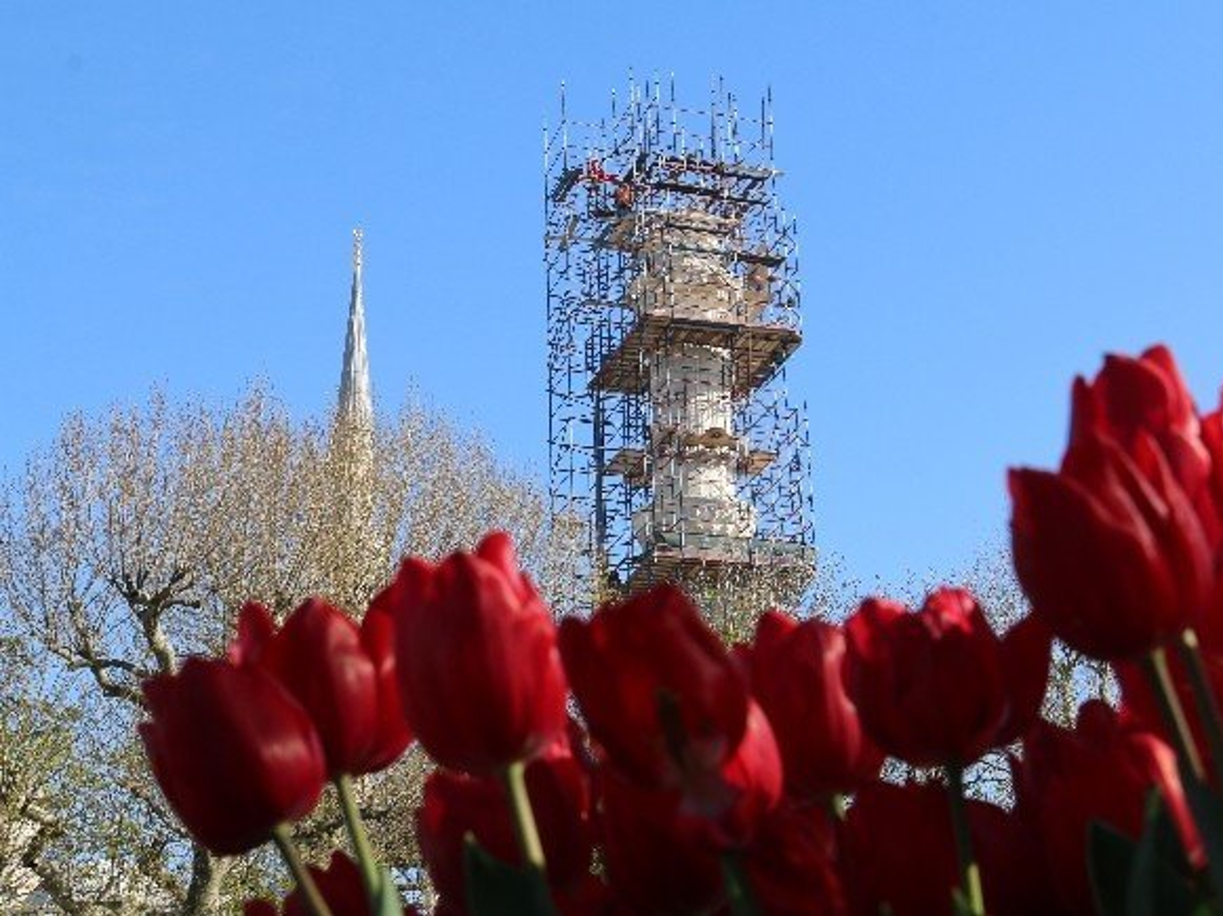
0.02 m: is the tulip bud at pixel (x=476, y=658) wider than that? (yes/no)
yes
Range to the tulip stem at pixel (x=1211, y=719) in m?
Relative to the camera, the tulip stem at pixel (x=1211, y=719) sits at a depth of 0.606 m.
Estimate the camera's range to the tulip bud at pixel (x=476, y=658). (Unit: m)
Looking through the camera, the tulip bud at pixel (x=476, y=658) is about 0.670 m away.
